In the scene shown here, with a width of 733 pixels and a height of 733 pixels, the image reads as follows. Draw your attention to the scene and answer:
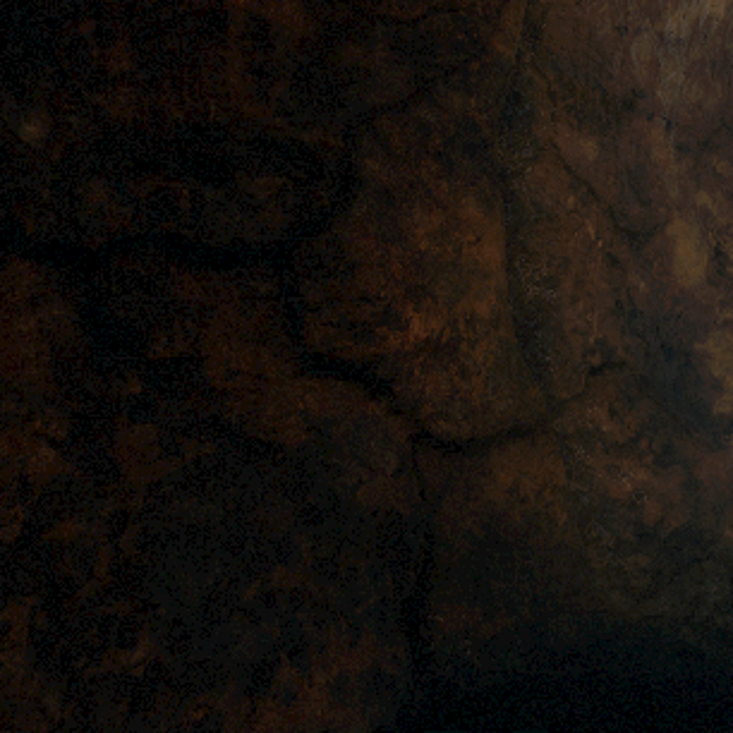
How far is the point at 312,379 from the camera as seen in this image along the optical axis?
12.6ft

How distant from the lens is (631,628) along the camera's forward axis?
4.33m

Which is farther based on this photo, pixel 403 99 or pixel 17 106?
pixel 403 99

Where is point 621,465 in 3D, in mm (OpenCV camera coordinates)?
(1751, 671, 5234)

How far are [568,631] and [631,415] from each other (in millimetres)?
1675

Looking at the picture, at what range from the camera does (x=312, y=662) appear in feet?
12.5

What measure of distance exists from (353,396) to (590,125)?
2.76 meters

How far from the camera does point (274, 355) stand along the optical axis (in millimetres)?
3719

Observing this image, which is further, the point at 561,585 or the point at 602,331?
the point at 602,331

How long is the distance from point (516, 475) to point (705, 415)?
105 inches

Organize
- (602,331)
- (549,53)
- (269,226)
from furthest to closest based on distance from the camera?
(602,331) > (549,53) > (269,226)

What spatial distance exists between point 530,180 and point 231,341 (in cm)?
264

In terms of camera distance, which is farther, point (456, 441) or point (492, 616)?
point (456, 441)

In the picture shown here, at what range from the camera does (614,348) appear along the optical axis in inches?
213

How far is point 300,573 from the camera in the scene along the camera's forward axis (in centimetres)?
394

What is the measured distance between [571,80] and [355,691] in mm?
3853

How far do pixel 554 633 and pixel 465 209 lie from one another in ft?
7.61

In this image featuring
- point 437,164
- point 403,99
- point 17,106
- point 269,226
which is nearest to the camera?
point 17,106

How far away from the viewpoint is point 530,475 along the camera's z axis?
4566 mm

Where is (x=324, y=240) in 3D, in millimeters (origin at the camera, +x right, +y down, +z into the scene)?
(-193, -612, 3711)

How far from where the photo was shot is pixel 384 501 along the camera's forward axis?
4.23 metres

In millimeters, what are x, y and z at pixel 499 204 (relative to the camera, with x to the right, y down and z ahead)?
(858, -1039, 4790)

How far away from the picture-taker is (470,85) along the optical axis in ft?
13.9
